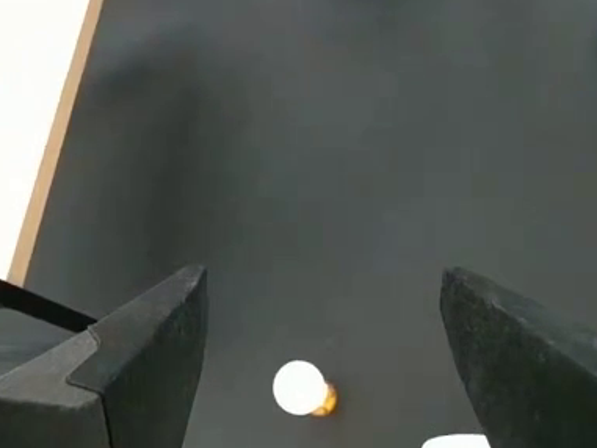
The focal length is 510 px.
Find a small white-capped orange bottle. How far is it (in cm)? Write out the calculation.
Location: (303, 389)
Edges: (304, 361), (304, 415)
Size in the image = 415 - 361 = 54 px
Actual size ≈ 2.7 cm
Depth = focal length * actual size / size in the image = 510 * 2.7 / 54 = 25.5 cm
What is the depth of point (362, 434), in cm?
30.4
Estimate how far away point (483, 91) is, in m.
0.381
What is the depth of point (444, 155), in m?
0.368
